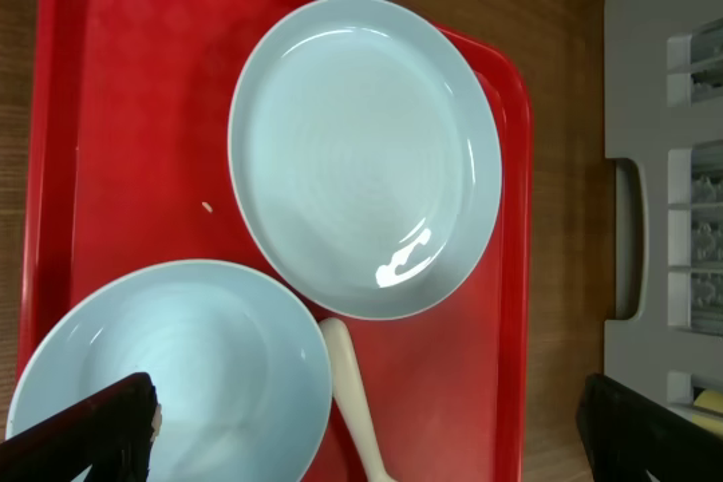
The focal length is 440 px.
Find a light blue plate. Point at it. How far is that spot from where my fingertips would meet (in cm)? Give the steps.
Where the fingertips would meet: at (367, 396), depth ~ 9.5 cm
Light blue plate: at (197, 322), depth ~ 21.6 cm
Ahead = object depth - fingertip depth = 21.6 - 9.5 = 12.1 cm
Right of the fingertips ~ -8.6 cm
Down from the fingertips ~ 0.6 cm
Total distance = sqrt(ahead**2 + right**2 + down**2) = sqrt(12.1**2 + (-8.6)**2 + 0.6**2) = 14.9 cm
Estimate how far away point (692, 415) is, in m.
0.353
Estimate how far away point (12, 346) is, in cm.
18.2
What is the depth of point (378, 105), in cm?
27.5
